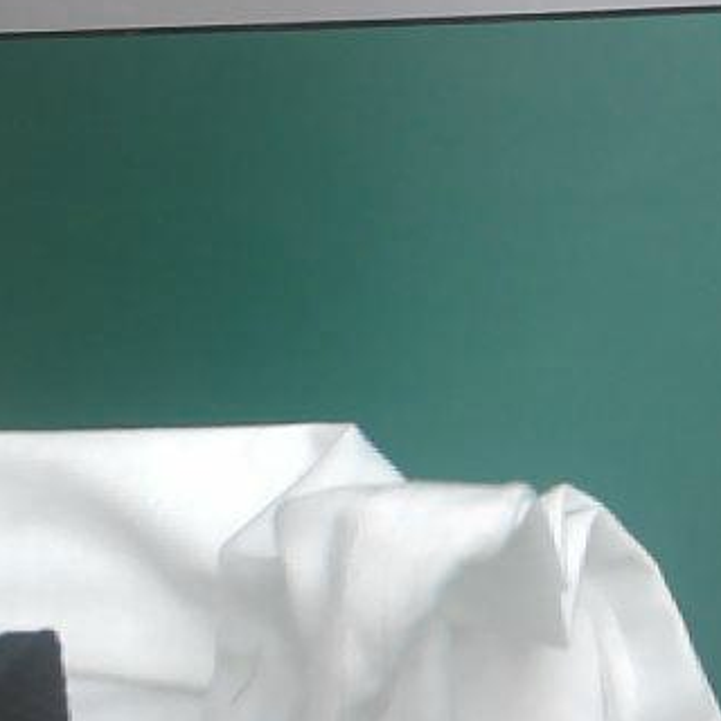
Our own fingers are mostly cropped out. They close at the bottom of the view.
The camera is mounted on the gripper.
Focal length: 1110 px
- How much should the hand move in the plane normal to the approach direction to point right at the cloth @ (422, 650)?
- left 0.8 cm / down 2.8 cm
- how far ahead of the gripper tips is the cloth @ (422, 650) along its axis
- 5.8 cm
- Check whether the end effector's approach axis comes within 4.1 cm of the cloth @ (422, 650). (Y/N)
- Y
